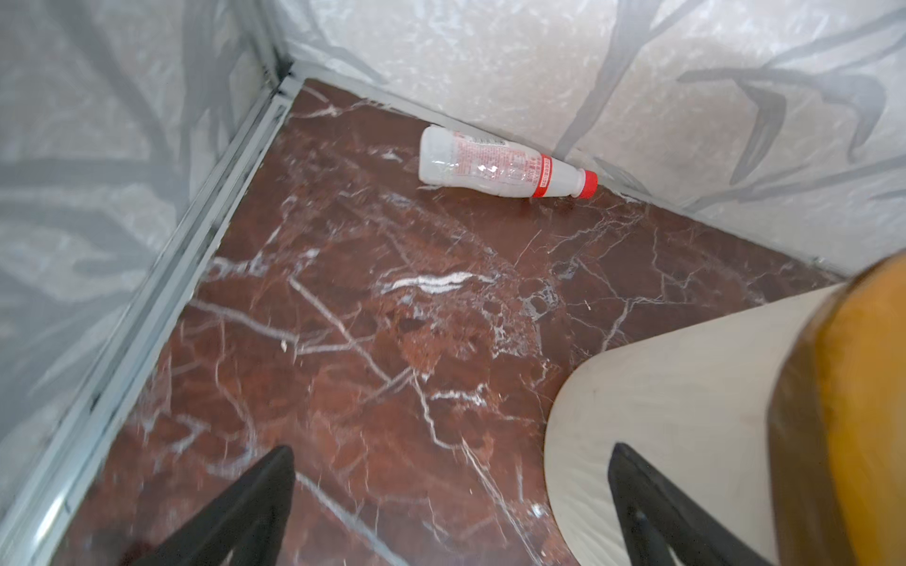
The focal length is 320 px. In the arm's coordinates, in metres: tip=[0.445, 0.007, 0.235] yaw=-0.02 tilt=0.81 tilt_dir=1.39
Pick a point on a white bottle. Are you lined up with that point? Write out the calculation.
White bottle: pixel (489, 166)
Where the gripper would land if lowered vertically: (413, 417)
Error right in the picture ≈ 0.065 m
Error up in the picture ≈ 0.227 m
Picture right, in the arm's axes = (cos(yaw), sin(yaw)) = (cos(-0.02), sin(-0.02)) = (1.000, -0.020)
Picture up, in the arm's axes = (-sin(yaw), cos(yaw)) = (0.020, 1.000)
Move = error right × picture right + error up × picture up = 0.065 × (1.000, -0.020) + 0.227 × (0.020, 1.000) = (0.070, 0.226) m
New position = tip + move = (0.445, 0.007) + (0.070, 0.226) = (0.515, 0.233) m
Length of the move = √(0.070² + 0.226²) = 0.237 m
Lined up (within 0.02 m)? 0.237 ≥ 0.02, so no
